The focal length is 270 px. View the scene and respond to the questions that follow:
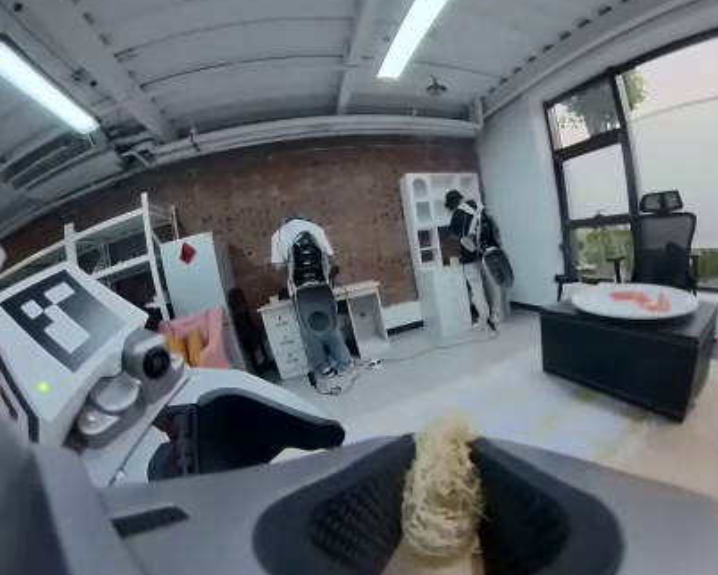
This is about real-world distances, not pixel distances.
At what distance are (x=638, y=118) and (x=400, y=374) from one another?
3365mm

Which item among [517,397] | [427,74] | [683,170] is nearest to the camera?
[517,397]

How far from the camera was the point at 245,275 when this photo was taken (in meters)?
3.216

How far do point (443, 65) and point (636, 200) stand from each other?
2.470 meters

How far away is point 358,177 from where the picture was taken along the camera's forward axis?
334.5 centimetres

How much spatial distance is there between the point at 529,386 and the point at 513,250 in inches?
139.37

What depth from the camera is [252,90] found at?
2.589 metres

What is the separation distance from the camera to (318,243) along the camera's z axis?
7.330ft

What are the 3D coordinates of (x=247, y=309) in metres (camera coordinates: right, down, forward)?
(-1.258, 0.237, 3.093)

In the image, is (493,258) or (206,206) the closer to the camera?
(493,258)

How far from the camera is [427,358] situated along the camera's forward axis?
2525 mm

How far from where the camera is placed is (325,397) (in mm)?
2262

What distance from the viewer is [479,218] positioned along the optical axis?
2564mm

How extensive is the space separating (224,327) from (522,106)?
4.117 meters

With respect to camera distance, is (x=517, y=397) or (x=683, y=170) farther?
(x=683, y=170)

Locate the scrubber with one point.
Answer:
(445, 516)

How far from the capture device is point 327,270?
2274 mm

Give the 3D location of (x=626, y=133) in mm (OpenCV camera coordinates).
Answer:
(2354, -1578, 1513)
